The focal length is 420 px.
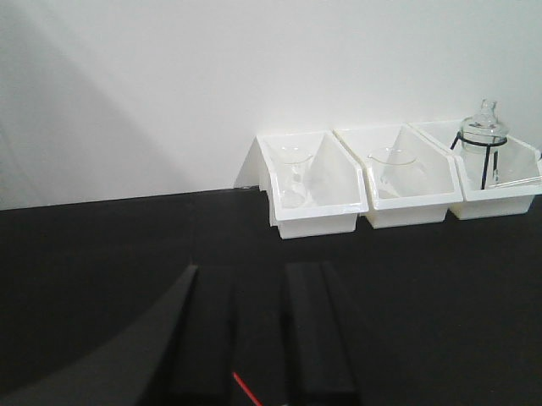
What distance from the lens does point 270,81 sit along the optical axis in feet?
2.596

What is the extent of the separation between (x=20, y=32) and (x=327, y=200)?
1.970ft

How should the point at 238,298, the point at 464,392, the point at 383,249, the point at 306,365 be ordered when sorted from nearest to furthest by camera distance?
the point at 306,365 → the point at 464,392 → the point at 238,298 → the point at 383,249

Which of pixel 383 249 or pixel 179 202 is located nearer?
pixel 383 249

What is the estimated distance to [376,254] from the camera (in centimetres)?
66.0

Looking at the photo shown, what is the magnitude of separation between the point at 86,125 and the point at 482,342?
714 mm

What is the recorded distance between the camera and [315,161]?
85.3cm

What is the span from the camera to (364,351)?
0.257 feet

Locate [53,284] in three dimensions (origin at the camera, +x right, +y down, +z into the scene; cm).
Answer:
(-30.7, 14.7, 62.4)

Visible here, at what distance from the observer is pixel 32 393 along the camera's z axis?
63 millimetres

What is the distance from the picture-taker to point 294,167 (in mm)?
825

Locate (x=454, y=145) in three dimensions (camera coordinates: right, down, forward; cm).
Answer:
(35.6, -7.4, 77.6)

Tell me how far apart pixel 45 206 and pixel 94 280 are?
0.946ft

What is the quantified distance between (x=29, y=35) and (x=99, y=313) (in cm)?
47.2

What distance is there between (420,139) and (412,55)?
163 mm

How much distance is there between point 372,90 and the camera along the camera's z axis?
830mm

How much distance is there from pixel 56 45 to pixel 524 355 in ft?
2.667

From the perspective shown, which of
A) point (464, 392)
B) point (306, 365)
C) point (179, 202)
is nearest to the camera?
point (306, 365)

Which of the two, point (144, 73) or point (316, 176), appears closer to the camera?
point (144, 73)

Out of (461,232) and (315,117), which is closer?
(461,232)

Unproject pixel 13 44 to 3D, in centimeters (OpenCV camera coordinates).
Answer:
(-41.2, -23.5, 70.2)

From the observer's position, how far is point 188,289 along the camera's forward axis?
0.099 m

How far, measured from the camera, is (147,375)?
66mm
